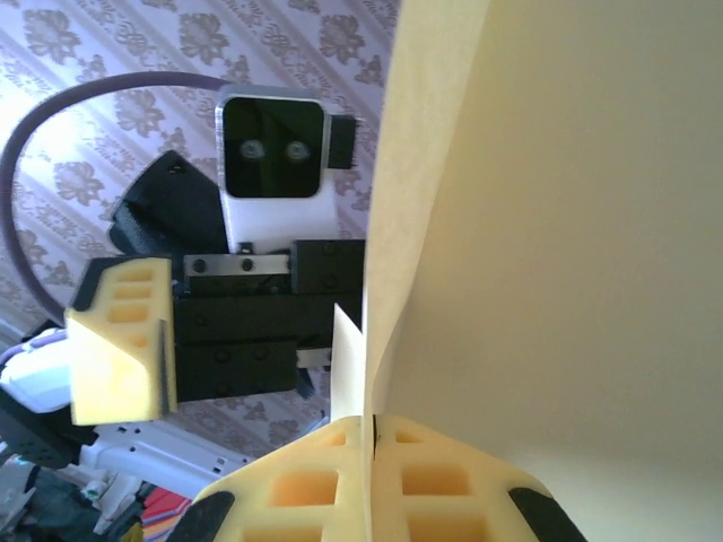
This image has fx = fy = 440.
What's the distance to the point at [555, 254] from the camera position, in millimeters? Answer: 163
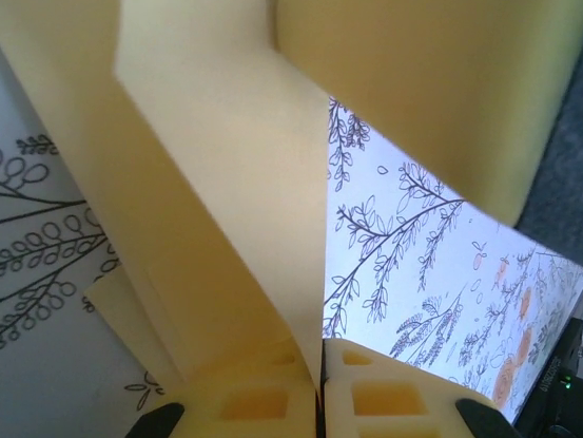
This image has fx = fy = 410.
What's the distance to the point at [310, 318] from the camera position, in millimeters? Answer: 85
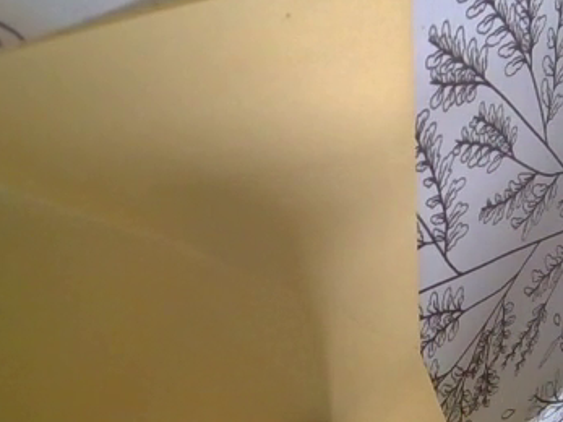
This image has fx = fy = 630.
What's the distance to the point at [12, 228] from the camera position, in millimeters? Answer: 54
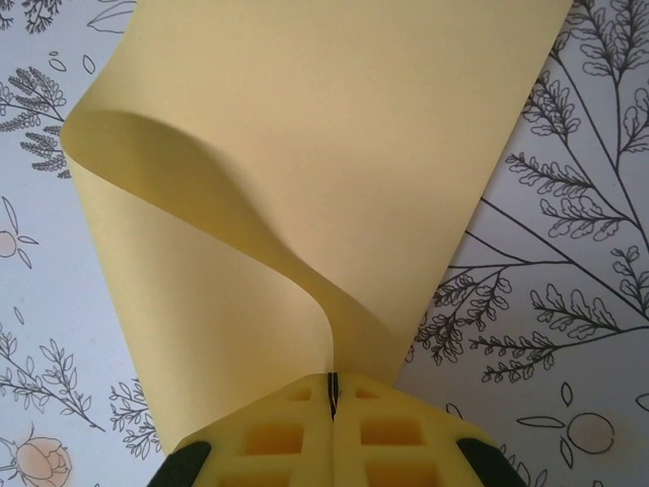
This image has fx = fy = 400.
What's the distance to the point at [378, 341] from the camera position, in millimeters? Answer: 92
